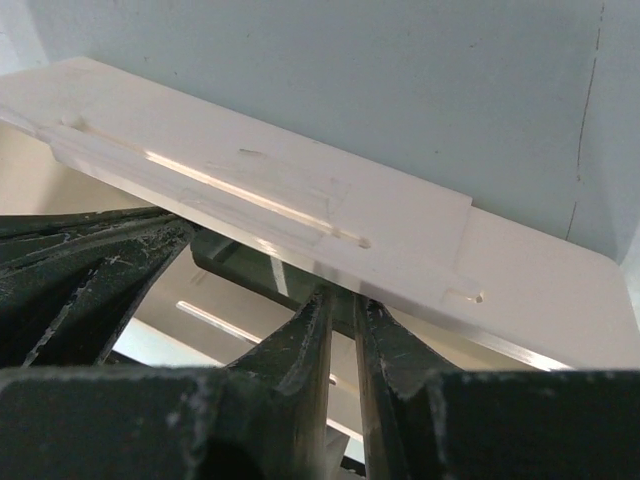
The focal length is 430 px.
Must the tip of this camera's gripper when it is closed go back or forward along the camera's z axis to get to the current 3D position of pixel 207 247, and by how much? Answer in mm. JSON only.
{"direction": "forward", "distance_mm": 40}

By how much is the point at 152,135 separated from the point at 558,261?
0.144m

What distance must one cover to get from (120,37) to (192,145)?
0.246 feet

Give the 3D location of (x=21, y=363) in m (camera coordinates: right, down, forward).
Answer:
(-0.099, 0.041, 0.147)

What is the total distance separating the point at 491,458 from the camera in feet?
0.098

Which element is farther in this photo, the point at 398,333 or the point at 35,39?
the point at 35,39

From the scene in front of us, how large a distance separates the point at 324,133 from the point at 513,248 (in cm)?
8.2

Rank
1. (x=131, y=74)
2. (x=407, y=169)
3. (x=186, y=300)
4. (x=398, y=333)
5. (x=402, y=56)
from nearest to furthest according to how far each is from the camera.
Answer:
(x=398, y=333) < (x=402, y=56) < (x=407, y=169) < (x=131, y=74) < (x=186, y=300)

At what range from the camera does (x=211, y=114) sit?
6.85 inches

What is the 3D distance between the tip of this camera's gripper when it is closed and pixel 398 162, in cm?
5.3

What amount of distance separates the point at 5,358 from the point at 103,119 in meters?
0.087

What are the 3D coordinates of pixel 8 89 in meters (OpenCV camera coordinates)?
(-0.117, -0.056, 0.167)

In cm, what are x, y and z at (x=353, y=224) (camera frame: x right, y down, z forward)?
(1.0, -0.5, 12.8)

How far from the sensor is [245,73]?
0.553 ft

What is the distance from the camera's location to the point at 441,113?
14.2 centimetres

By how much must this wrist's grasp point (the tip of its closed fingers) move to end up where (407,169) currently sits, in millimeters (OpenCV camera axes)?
(25, -44, 12)

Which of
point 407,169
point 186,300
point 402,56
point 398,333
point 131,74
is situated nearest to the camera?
point 398,333

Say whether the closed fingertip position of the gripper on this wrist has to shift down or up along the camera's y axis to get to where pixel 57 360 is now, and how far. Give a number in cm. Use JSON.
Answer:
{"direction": "down", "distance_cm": 2.5}

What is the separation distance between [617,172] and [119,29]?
0.197 metres

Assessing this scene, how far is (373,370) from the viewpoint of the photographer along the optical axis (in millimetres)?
76

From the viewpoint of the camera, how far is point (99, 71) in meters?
0.189

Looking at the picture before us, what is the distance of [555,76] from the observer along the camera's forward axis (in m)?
0.119

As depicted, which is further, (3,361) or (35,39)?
(35,39)

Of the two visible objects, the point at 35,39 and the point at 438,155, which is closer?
the point at 438,155

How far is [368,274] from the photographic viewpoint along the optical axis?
0.369 feet

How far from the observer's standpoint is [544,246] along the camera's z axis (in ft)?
0.453

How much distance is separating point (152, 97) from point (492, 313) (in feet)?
0.503
